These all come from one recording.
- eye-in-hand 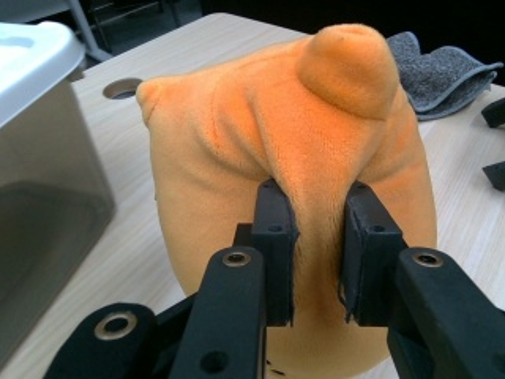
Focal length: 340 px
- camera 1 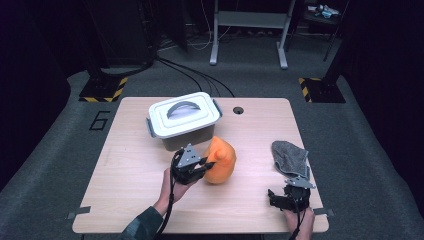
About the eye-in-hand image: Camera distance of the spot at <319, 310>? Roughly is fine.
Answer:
4 inches
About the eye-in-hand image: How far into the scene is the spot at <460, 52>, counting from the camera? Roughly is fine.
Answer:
13 inches
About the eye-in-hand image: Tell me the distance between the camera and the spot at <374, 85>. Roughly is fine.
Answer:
3 inches
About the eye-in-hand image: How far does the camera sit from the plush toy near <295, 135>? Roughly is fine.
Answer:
4 inches
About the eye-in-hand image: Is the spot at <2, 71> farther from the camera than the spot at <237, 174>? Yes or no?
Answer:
Yes
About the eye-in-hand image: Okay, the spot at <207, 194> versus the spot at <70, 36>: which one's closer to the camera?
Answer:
The spot at <207, 194>
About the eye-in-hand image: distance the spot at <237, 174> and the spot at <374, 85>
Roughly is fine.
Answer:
2 inches
